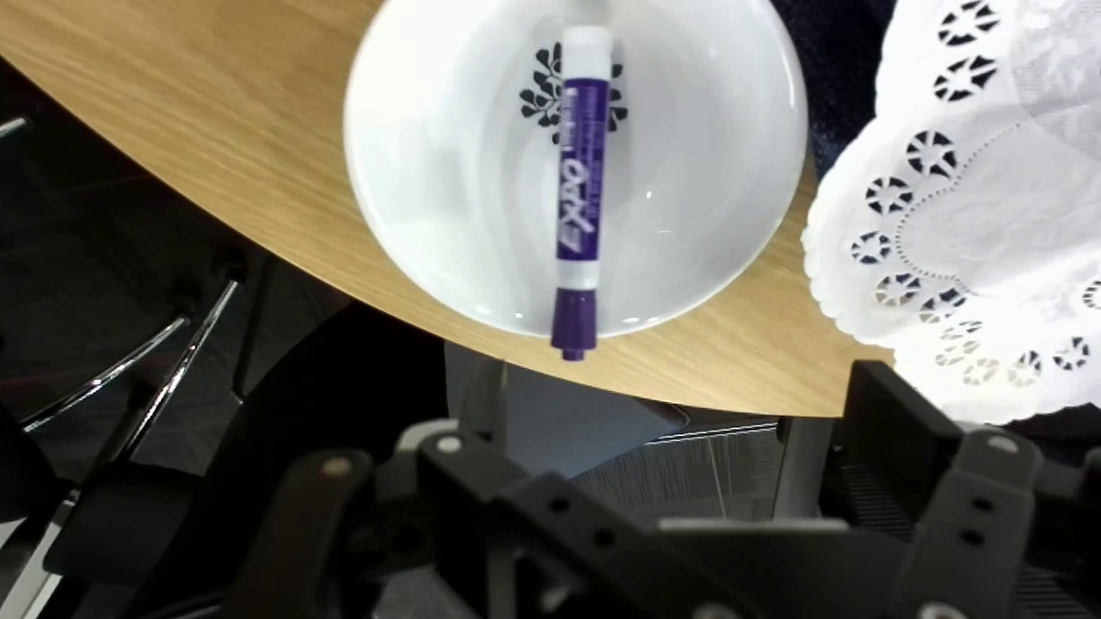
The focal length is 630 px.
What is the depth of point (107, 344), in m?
1.34
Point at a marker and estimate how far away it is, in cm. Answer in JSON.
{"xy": [587, 41], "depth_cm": 20.4}
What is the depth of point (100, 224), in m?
1.15
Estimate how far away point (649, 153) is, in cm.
25.2
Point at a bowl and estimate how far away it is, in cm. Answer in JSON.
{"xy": [457, 70], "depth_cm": 20.6}
